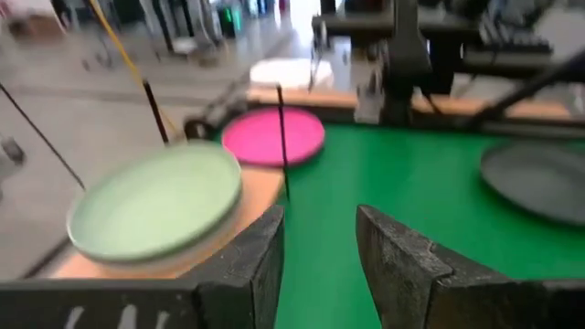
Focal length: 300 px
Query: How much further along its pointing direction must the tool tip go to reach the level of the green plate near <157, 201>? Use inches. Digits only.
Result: 9.0
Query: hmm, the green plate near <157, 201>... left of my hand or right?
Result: left
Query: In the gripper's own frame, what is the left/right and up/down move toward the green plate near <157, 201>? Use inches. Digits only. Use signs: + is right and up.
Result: -7.1, -4.2
